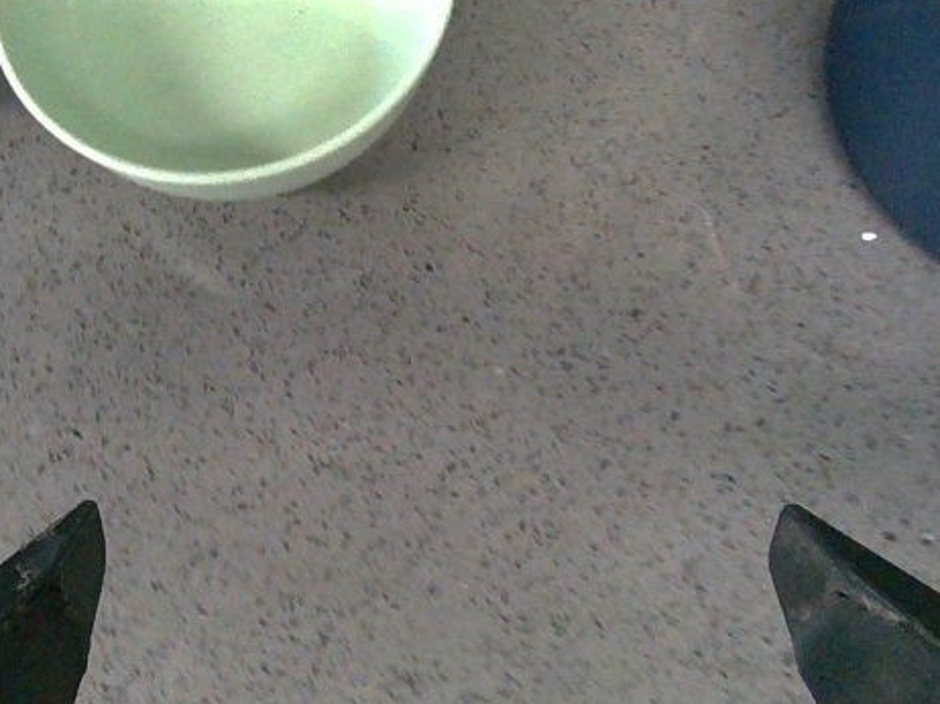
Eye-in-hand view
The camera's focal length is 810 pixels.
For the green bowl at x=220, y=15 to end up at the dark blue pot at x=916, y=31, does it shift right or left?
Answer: right
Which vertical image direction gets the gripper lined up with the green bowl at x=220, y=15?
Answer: up
